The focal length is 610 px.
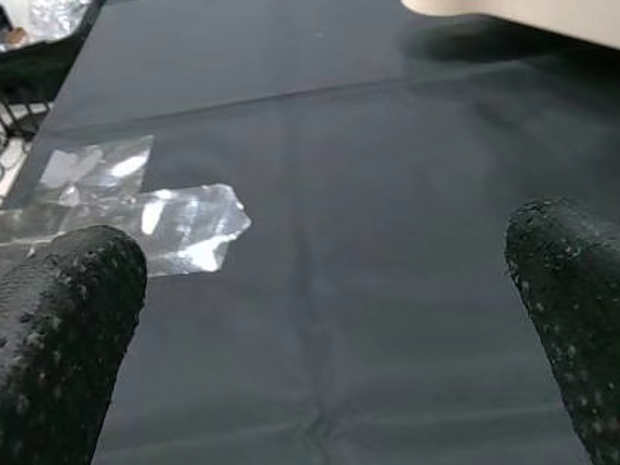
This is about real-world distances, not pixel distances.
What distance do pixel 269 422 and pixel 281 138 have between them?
14.3cm

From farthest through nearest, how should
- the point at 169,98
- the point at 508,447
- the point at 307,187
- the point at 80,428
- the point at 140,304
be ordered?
the point at 169,98 > the point at 307,187 > the point at 508,447 > the point at 140,304 > the point at 80,428

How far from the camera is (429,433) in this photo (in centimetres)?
16.6

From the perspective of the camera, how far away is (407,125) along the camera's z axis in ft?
0.895

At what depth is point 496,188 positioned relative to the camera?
9.25 inches

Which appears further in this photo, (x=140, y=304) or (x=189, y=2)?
(x=189, y=2)

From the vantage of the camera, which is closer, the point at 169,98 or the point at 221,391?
the point at 221,391

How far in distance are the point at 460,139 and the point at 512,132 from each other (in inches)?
0.88

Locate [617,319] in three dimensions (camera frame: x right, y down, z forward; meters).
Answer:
(0.036, 0.010, 0.073)

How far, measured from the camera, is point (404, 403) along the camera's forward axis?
0.568 ft

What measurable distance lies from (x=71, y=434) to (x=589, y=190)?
0.207 metres

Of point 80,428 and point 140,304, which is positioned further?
point 140,304

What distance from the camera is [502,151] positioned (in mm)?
250

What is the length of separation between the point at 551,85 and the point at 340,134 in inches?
3.96

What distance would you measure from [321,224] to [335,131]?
0.063 metres

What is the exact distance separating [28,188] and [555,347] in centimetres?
26.8

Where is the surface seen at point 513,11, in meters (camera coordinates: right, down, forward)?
(0.104, -0.114, 0.306)

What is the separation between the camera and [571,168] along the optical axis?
0.238 m

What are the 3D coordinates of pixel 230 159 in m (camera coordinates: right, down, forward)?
(-0.036, -0.034, 0.274)

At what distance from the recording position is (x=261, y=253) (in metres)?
0.225

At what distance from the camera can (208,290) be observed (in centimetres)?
21.5

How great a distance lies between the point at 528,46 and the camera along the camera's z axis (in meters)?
0.310

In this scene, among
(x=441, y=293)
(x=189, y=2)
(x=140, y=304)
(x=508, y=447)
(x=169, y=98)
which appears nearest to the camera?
(x=140, y=304)
